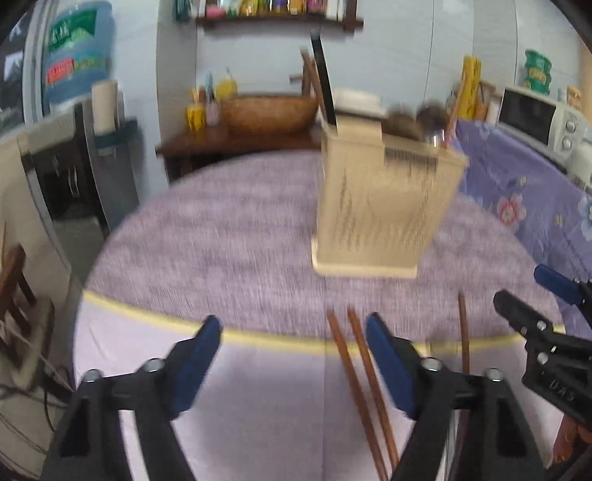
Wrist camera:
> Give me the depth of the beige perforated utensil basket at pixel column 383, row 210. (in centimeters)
roughly 21.4 centimeters
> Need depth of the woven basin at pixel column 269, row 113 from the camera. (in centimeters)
roughly 70.2 centimeters
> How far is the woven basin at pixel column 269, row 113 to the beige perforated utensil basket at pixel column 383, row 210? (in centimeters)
roughly 64.5 centimeters
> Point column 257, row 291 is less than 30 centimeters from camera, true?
yes
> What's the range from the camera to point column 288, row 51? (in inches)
roughly 34.6 inches
